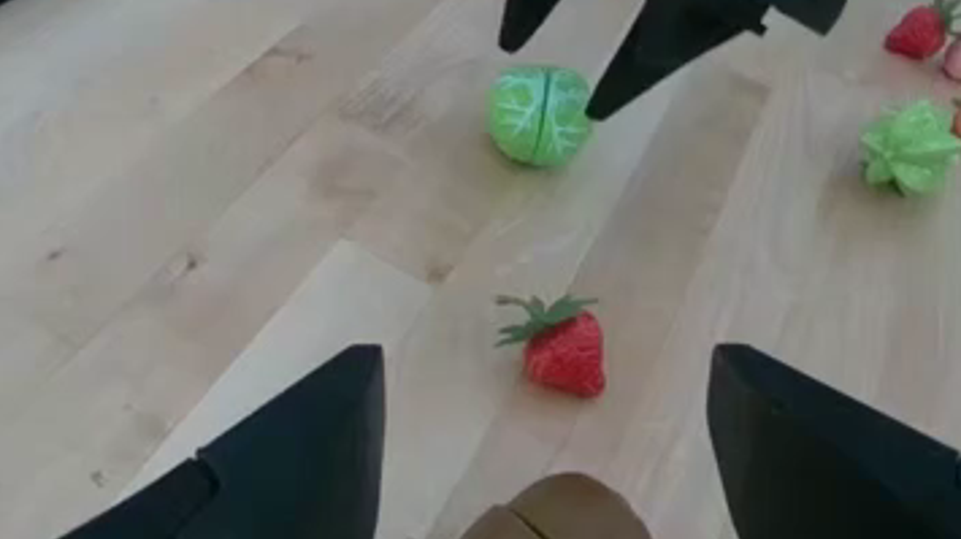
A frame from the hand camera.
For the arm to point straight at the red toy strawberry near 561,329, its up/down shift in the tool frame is 9 cm down.
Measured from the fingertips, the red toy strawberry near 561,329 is 23 cm away.
